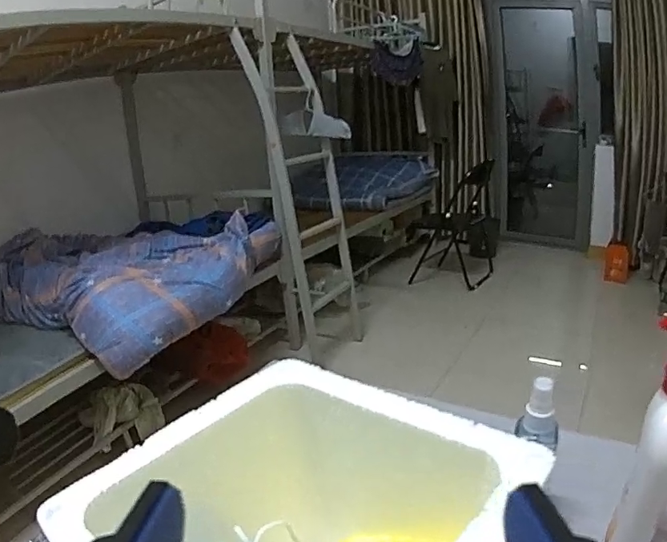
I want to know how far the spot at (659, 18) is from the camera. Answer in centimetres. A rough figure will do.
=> 254 centimetres.
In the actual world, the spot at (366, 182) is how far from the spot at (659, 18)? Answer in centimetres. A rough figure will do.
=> 249 centimetres.
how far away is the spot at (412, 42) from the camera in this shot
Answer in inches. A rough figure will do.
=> 107 inches.
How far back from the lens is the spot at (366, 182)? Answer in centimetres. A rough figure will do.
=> 331 centimetres.
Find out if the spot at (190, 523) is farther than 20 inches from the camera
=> Nope.
